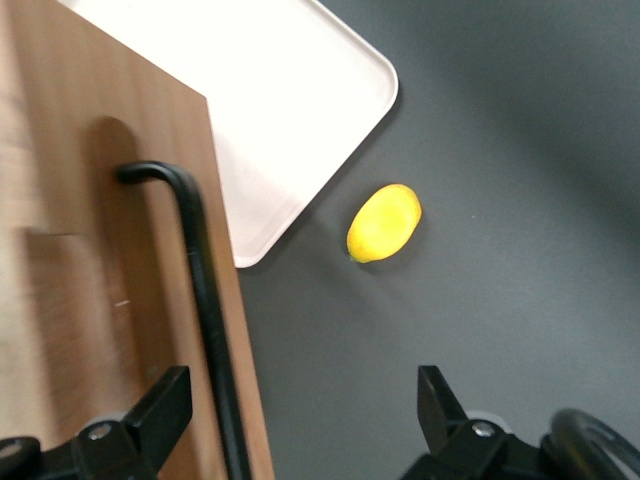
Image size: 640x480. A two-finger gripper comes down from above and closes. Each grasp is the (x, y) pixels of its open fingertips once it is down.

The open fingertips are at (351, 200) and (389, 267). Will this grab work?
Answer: Yes

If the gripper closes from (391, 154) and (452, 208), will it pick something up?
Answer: No

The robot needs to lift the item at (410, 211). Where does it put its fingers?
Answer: [[354, 203], [412, 249]]

